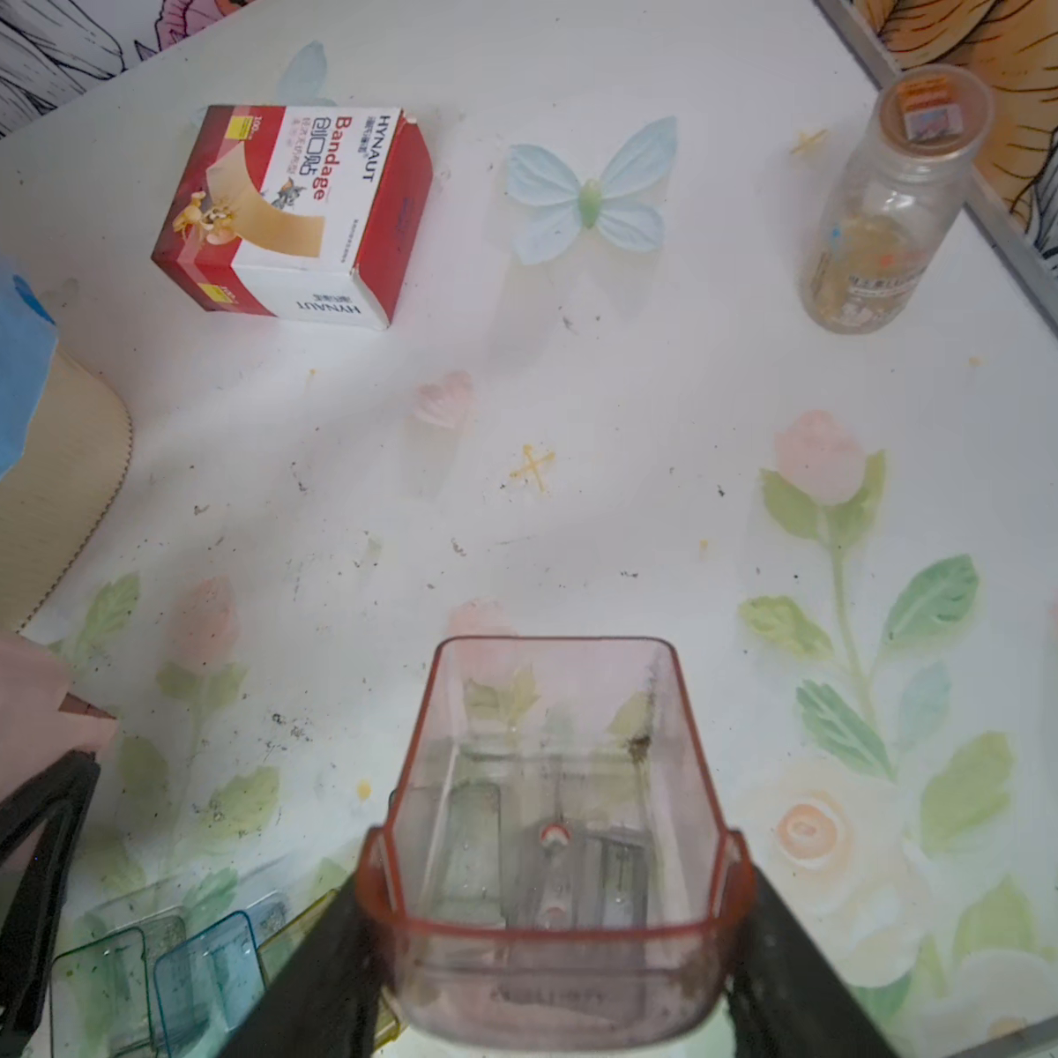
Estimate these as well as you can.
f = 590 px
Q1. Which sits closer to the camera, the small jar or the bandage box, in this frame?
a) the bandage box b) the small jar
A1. b)

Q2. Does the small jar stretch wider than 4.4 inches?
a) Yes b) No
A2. b)

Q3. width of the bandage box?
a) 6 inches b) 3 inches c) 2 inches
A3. a)

